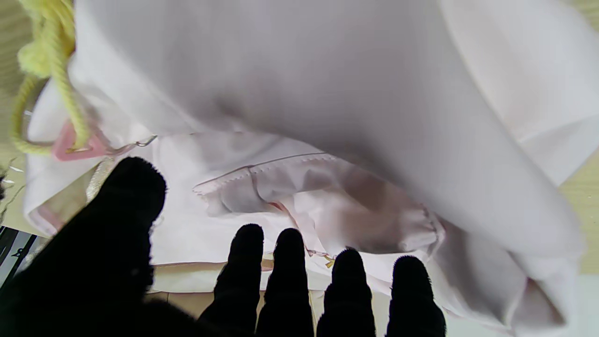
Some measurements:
Prompt: Who's farther from the camera here, the spot at pixel 21,74 or the spot at pixel 18,201?
Response: the spot at pixel 18,201

Prompt: what is distance of the spot at pixel 15,37 to the camera
In centimetres, please.
Response: 14.6 centimeters

Prompt: Estimate how far from the lens the spot at pixel 26,82 is. In centimetres, please.
Response: 17.7 centimeters

Prompt: If you measured straight from the spot at pixel 26,82 to the spot at pixel 21,74 with a ruler, what would you get in centimetres?
Response: 0.6 centimeters

